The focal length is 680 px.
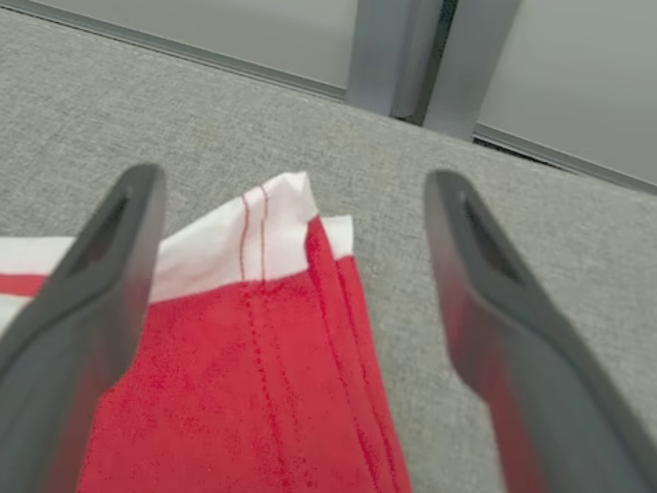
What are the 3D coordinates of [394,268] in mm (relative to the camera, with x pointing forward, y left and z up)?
(197, -19, -6)

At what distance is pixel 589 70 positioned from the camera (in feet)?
1.60

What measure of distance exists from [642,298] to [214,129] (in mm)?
142

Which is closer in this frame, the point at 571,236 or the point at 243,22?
the point at 571,236

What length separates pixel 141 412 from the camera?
167mm

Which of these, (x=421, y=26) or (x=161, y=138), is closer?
(x=161, y=138)

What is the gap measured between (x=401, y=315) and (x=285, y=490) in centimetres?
5.5

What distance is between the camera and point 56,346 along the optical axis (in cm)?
7.4

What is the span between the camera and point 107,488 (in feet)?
0.51

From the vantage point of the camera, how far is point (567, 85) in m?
0.51

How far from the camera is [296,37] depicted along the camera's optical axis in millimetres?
543

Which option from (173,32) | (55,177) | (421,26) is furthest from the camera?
(173,32)

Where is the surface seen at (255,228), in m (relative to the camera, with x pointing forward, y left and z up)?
(0.195, 0.021, 0.006)

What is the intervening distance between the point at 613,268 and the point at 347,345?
8.8 cm

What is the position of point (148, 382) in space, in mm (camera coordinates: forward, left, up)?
(171, 45, -33)

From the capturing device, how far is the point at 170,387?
17.1cm

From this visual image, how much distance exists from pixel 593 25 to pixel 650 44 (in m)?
0.04

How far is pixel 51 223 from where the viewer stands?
190 millimetres

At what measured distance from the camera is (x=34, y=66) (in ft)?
0.76

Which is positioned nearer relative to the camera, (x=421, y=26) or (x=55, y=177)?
(x=55, y=177)

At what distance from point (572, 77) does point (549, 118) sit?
0.164 ft

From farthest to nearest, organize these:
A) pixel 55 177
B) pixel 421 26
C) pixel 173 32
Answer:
pixel 173 32
pixel 421 26
pixel 55 177
